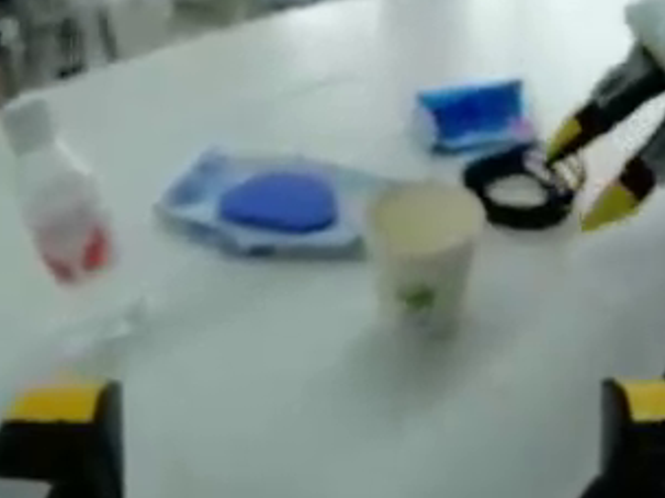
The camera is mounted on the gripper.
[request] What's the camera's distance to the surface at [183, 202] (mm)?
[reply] 413 millimeters
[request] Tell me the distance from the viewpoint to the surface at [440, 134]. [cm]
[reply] 47.1 centimeters
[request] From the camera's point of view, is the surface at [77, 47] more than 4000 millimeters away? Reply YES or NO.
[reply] NO
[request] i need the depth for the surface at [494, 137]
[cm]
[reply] 47.2 centimeters
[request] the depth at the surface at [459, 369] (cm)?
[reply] 26.8 centimeters
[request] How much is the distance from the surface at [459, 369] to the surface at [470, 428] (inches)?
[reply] 1.7 inches
